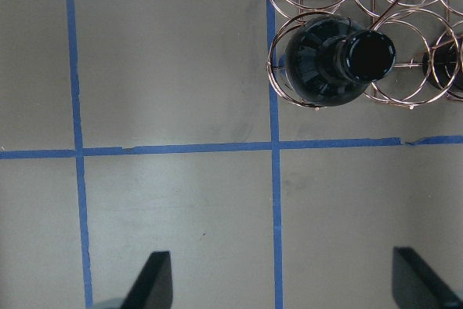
**How far do I need to slide sideways to line up with the bottle near <334, 56>?**
Right: 3.4 centimeters.

**How far must the jaws travel forward to reach the level of the bottle near <334, 56>?**
About 5.2 centimeters.

**The bottle near <334, 56>: does the gripper go up or down in its camera picture to point straight at it?**
Up.

